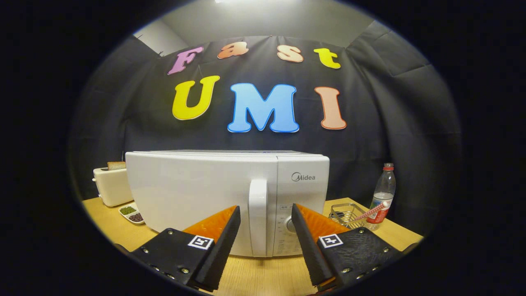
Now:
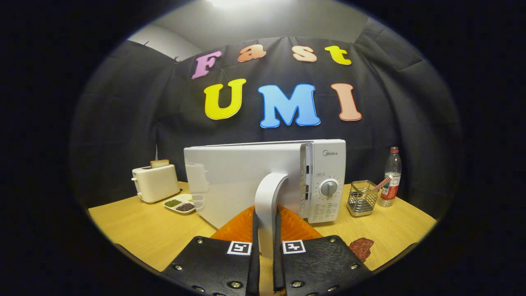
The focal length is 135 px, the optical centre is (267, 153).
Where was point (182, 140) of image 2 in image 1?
[146, 141]
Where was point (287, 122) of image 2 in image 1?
[260, 127]
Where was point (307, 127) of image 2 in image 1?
[283, 134]
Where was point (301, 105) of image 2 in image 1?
[278, 108]
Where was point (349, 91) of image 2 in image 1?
[335, 96]
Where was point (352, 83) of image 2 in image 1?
[339, 88]
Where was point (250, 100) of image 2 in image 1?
[220, 99]
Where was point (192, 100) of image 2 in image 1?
[163, 97]
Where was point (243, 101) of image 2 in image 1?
[213, 100]
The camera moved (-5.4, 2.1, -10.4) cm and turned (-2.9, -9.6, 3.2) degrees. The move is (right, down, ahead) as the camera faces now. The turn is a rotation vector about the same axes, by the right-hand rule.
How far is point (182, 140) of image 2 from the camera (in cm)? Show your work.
In image 1: (146, 141)
Lens distortion: too large to triangulate
Depth by eye ≈ 78.2 cm
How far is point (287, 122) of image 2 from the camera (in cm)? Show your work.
In image 1: (260, 127)
Lens distortion: small
With the camera's turn undone = (260, 127) rotated by (2.9, 9.6, -3.2) degrees = (281, 119)
Parallax in x = 281 - 287 = -6 px, too small to triangulate
Depth by eye ≈ 71.3 cm
